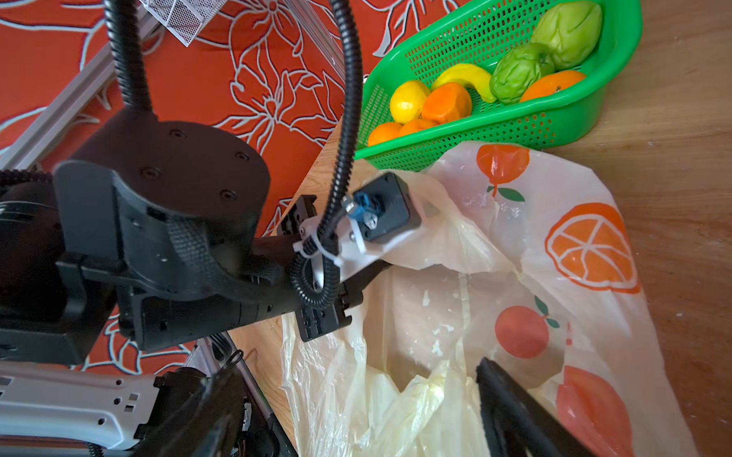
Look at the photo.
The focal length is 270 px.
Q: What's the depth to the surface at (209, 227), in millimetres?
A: Estimated at 107 mm.
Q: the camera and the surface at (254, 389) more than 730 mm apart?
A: No.
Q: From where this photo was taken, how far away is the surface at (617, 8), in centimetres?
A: It's about 25.0 cm away.
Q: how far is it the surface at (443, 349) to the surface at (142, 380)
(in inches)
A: Just about 13.8 in.
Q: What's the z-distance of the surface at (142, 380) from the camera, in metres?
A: About 0.318 m.
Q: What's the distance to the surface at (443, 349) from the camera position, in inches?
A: 11.7 in, roughly.
